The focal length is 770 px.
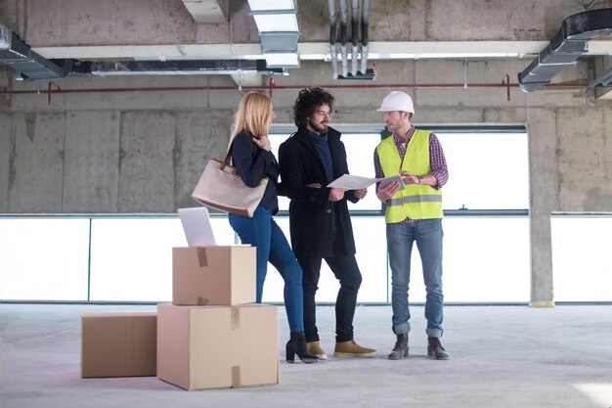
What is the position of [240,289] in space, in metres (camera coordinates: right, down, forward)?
(-0.28, 0.37, 3.30)

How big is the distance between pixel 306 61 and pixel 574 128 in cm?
379

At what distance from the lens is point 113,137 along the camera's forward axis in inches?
421

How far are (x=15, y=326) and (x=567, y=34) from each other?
550cm

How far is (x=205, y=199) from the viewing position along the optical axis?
3.60 m

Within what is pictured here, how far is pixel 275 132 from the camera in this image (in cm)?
1073

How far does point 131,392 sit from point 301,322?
1.11 m

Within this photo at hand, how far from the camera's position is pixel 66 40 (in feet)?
24.9

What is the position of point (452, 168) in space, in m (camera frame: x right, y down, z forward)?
(2.04, -0.49, 10.67)

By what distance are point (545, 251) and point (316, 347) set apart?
22.5 feet

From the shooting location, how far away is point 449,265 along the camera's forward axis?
416 inches

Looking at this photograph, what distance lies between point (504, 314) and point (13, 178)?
6.94 meters

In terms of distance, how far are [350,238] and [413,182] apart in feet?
1.56

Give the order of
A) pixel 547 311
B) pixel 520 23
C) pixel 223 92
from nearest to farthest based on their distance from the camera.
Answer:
pixel 520 23 < pixel 547 311 < pixel 223 92

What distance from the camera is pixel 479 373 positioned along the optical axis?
3.67 metres

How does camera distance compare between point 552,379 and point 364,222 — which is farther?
point 364,222

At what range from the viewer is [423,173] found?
4332mm

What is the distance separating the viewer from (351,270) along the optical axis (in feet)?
14.1

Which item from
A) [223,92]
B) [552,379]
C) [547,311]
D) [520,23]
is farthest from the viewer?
[223,92]

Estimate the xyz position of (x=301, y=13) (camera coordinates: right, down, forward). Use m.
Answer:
(-0.04, -1.88, 7.56)

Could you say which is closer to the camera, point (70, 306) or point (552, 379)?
point (552, 379)

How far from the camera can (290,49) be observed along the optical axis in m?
7.48

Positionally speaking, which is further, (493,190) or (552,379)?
(493,190)
